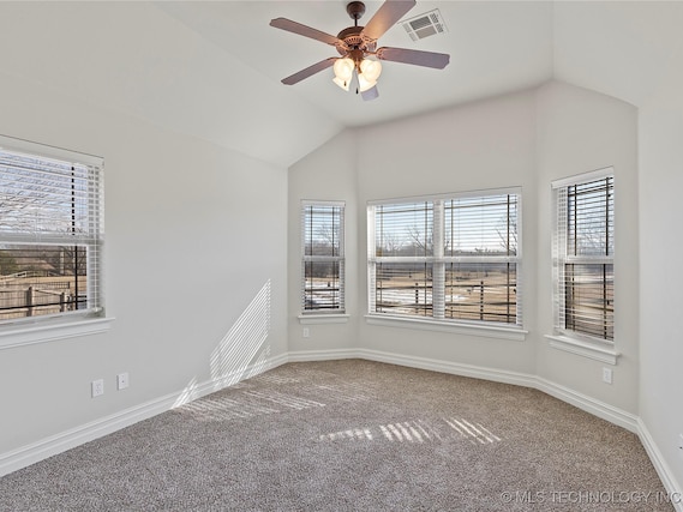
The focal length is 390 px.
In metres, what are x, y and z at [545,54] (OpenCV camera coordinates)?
(1.67, -1.65, 3.19)

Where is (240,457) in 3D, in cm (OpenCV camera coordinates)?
(-67, 134, 256)

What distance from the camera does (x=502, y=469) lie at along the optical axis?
2.43 meters

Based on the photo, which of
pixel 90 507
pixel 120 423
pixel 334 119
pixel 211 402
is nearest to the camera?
pixel 90 507

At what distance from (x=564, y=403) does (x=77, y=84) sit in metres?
4.63

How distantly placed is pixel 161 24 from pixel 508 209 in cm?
354

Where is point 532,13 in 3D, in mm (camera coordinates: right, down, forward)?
(1303, -1656, 2660)

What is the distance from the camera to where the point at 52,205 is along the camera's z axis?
2.62 m

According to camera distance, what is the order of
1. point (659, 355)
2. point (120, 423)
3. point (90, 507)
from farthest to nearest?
1. point (120, 423)
2. point (659, 355)
3. point (90, 507)

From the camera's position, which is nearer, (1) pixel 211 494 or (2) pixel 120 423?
(1) pixel 211 494

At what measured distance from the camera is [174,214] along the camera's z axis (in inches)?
134

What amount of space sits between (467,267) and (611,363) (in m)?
1.64

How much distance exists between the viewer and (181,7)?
2.53 metres

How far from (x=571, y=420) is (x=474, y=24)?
314cm

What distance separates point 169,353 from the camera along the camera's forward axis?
11.1 ft

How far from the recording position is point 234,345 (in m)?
4.04

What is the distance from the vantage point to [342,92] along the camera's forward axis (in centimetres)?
392

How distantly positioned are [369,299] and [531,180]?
2.29 meters

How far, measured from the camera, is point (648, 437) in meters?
2.63

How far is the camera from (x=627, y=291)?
302 centimetres

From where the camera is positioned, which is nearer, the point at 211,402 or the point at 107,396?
the point at 107,396

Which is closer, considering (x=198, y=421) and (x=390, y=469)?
(x=390, y=469)

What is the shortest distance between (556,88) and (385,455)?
3510 mm
